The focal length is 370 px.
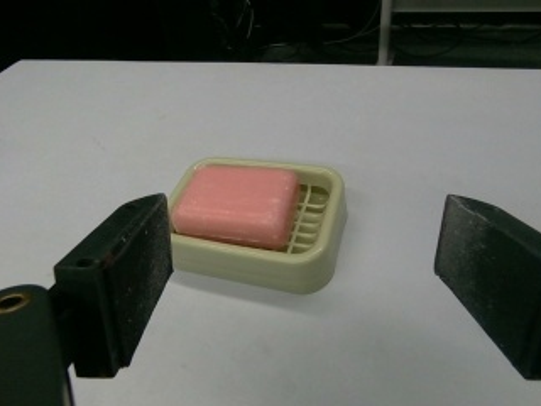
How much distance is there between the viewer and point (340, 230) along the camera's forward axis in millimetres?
250

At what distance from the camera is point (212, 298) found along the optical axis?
0.24 meters

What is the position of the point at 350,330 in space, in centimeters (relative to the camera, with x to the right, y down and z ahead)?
(4.6, 7.4, 21.1)

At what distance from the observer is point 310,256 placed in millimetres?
212

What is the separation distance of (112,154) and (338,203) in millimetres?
253

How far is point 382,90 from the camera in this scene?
0.37 metres

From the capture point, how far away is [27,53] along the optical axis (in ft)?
2.63

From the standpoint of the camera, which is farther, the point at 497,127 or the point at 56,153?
the point at 56,153

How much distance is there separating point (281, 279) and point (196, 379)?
74 mm

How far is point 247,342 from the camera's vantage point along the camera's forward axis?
8.56 inches

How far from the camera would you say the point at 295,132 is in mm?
347

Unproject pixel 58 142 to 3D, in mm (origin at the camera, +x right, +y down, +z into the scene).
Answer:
(-237, -67, 411)

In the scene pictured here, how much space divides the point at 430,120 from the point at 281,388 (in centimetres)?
25.3

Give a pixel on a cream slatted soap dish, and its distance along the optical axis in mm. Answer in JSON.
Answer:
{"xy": [320, 254], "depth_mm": 214}

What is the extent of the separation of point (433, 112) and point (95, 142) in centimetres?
34.3

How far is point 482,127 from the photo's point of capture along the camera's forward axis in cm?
30.7

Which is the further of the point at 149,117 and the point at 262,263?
the point at 149,117

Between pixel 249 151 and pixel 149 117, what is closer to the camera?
pixel 249 151
